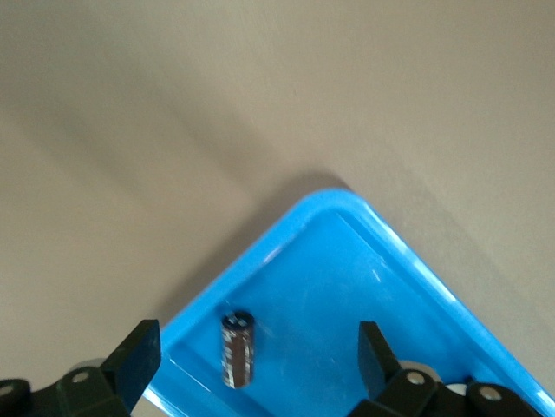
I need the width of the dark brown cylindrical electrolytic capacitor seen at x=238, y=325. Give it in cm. 2.7 cm.
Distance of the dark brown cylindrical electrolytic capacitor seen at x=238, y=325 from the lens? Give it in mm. 291 mm.
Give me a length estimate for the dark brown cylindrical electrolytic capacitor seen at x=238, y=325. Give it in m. 0.071 m.
